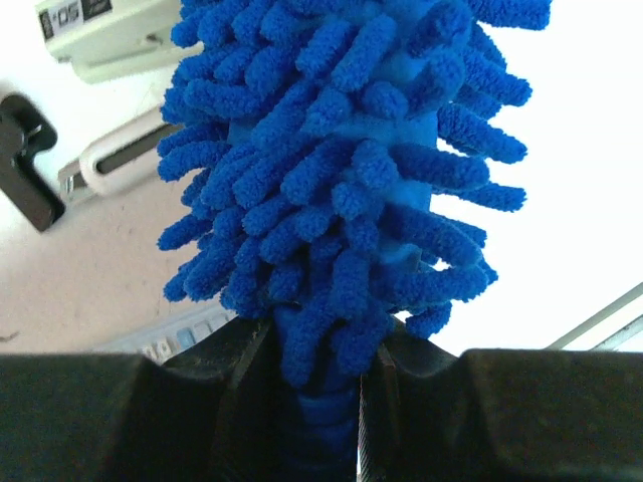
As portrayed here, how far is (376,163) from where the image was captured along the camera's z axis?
8.0 cm

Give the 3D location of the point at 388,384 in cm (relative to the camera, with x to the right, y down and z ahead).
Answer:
(1.1, 2.4, 6.6)

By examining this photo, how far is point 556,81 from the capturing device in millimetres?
217

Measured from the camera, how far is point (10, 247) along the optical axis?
224mm

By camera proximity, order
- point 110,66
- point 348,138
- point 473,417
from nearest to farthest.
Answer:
point 473,417
point 348,138
point 110,66

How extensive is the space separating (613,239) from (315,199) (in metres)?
0.217

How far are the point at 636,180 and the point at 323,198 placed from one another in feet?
0.736

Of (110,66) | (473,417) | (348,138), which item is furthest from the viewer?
(110,66)

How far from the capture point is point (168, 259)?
0.224 m

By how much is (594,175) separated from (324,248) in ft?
0.677

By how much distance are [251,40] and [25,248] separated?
210 mm

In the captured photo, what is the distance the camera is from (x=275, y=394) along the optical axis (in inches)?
3.83

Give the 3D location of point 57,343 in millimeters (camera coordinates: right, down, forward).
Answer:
(-154, 60, 228)

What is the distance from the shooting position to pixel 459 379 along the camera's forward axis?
3.7 cm

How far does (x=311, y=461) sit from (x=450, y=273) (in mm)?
58

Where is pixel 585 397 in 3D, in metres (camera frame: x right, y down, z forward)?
(0.022, 0.013, 0.033)

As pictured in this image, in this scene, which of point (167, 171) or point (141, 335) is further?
point (141, 335)

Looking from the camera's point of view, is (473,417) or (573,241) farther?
(573,241)

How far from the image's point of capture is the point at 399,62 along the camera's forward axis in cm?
8.3

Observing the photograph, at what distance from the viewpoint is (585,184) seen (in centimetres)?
22.1

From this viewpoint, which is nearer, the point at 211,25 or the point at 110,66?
the point at 211,25

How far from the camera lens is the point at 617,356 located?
0.111 feet

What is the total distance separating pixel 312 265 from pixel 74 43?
17.7cm
